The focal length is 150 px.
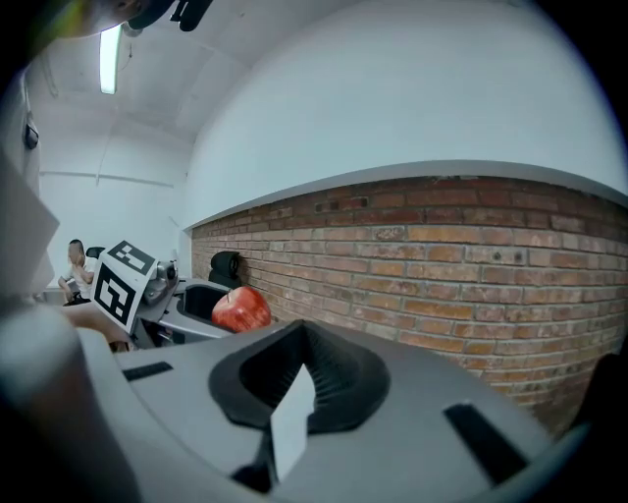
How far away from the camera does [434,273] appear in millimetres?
378

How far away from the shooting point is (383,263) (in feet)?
1.552

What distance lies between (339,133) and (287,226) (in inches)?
18.09

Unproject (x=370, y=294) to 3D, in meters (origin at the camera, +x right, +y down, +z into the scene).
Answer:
(0.207, 0.154, 0.496)

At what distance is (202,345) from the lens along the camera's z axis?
0.180 ft

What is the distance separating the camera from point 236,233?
101.6 cm

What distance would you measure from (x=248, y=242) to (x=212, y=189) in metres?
0.583

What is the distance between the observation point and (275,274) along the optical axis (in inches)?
30.56

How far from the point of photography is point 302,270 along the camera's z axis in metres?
0.669

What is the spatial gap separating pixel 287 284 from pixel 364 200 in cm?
51.9

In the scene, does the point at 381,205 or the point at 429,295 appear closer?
the point at 429,295

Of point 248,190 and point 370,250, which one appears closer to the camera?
point 370,250

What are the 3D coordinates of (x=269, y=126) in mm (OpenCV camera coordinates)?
(-213, -624, 601)

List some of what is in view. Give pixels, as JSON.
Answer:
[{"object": "brick wall", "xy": [471, 247]}]

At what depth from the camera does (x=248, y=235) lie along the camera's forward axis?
3.028 feet

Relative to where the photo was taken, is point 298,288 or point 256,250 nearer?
point 298,288

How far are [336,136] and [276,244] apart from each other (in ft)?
1.843

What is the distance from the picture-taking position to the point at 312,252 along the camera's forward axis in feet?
2.098
